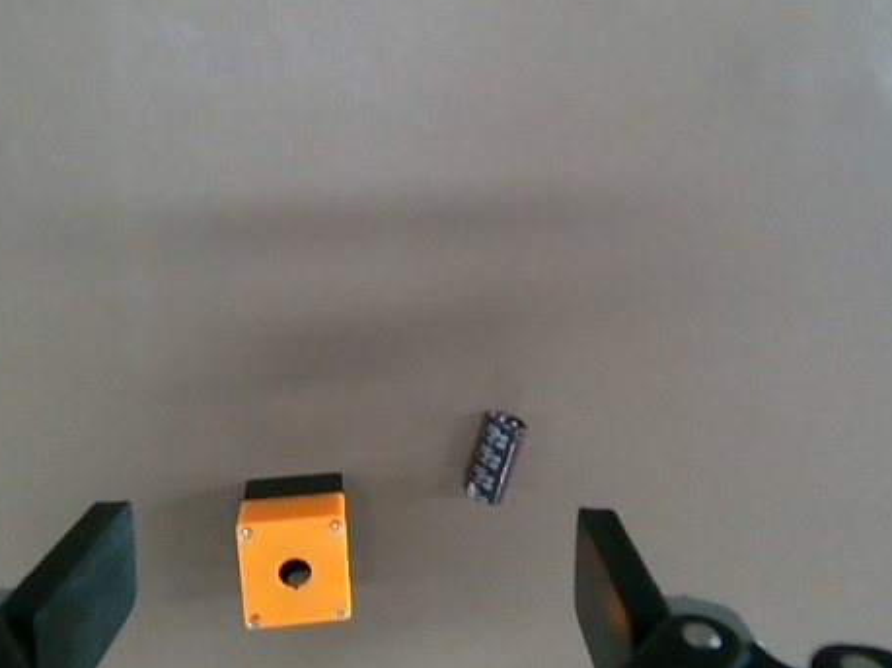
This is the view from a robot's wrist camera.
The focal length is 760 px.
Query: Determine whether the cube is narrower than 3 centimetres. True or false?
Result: False
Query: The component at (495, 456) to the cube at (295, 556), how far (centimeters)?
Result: 15.5 centimetres
